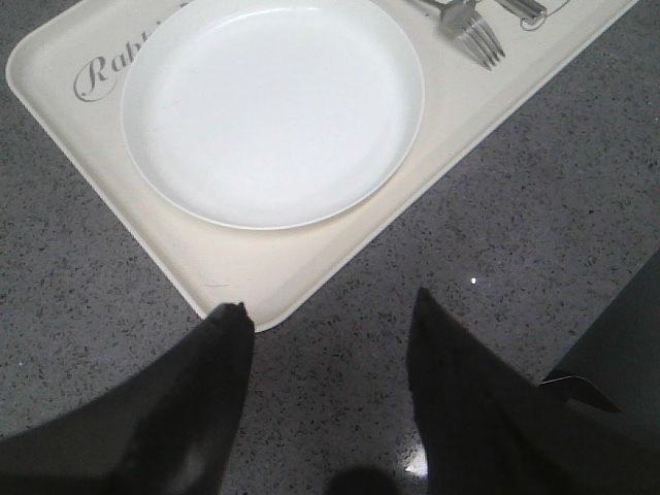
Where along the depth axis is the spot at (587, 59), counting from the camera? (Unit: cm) approx. 33.4 cm
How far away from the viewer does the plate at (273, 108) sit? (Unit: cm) approx. 32.5 cm
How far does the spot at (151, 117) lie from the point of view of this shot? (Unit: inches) approx. 12.7 in
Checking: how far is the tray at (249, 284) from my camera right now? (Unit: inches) approx. 11.1 in
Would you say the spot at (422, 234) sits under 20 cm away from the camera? no
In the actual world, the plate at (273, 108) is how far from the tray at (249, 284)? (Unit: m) approx. 0.116 m
